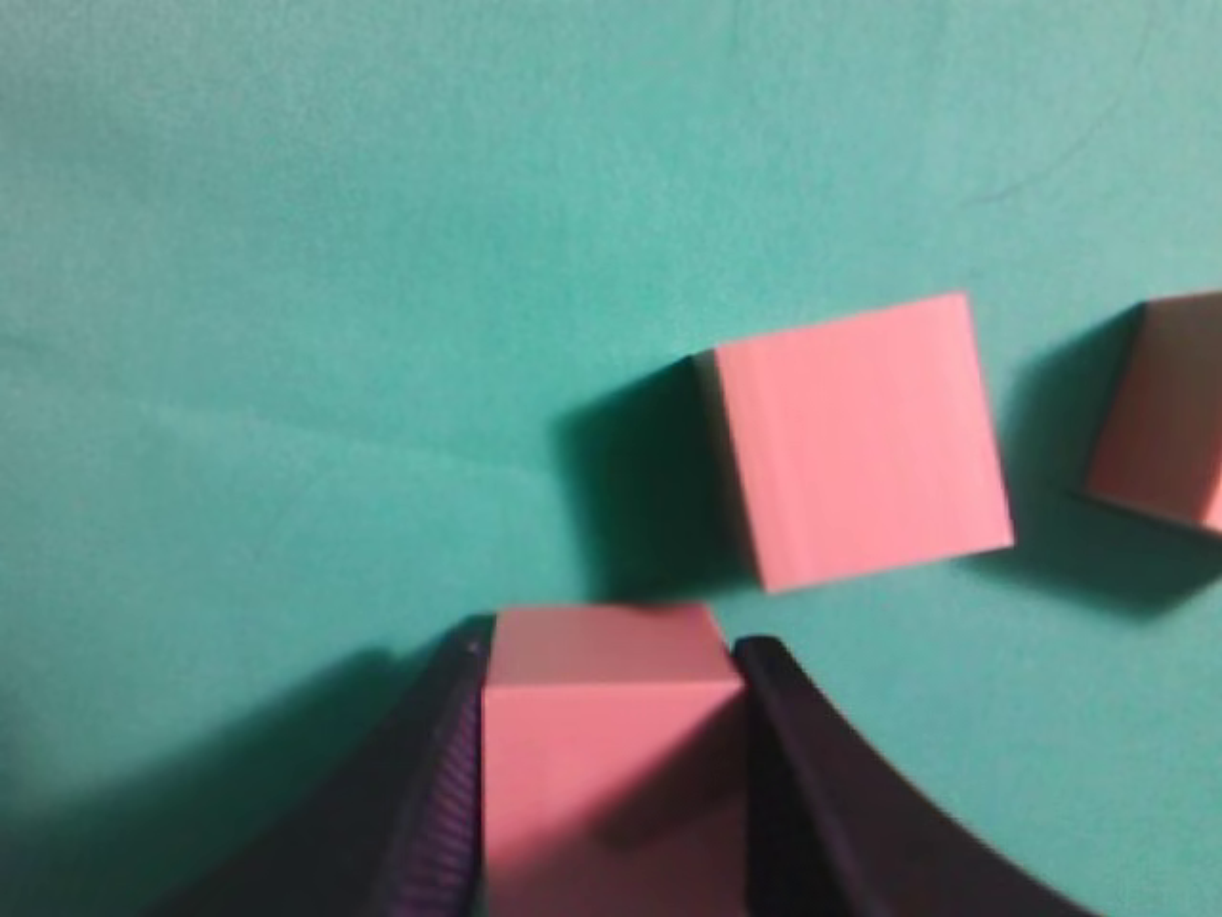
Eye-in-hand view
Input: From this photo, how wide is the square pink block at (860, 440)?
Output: approximately 1.2 in
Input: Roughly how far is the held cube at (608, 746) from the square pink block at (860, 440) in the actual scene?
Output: approximately 1.8 in
